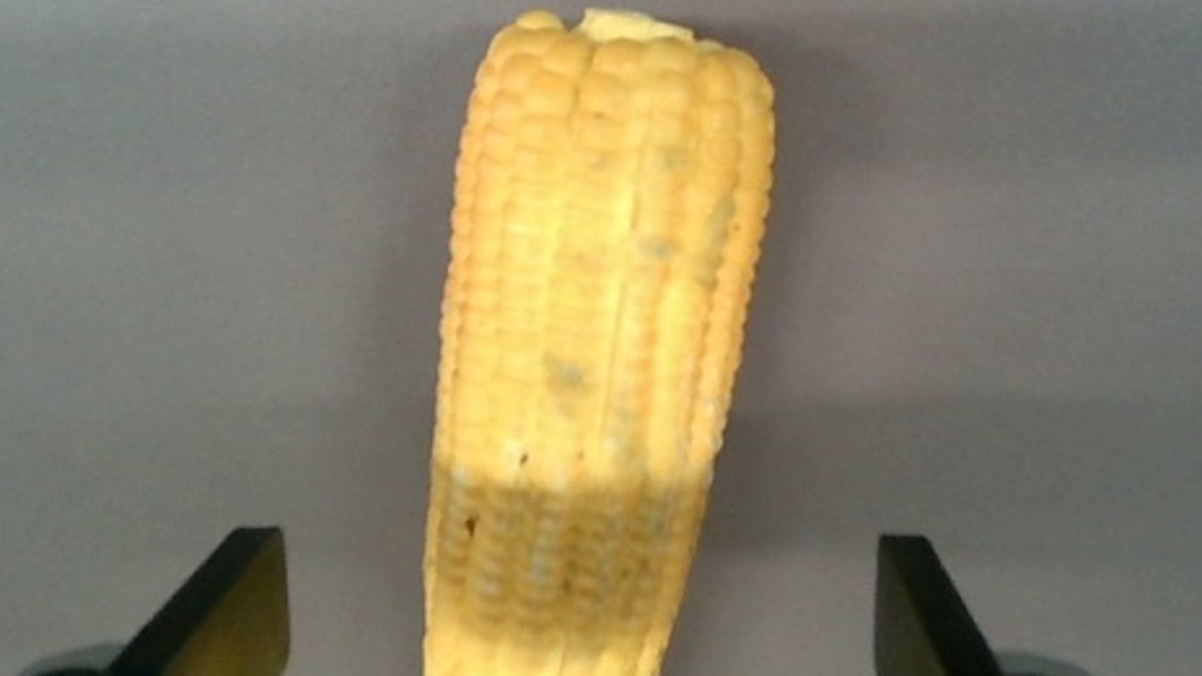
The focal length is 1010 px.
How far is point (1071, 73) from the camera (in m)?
0.18
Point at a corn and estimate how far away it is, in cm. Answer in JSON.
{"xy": [612, 174], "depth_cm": 14.8}
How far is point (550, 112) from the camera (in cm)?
14.9
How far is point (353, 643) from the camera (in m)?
0.22
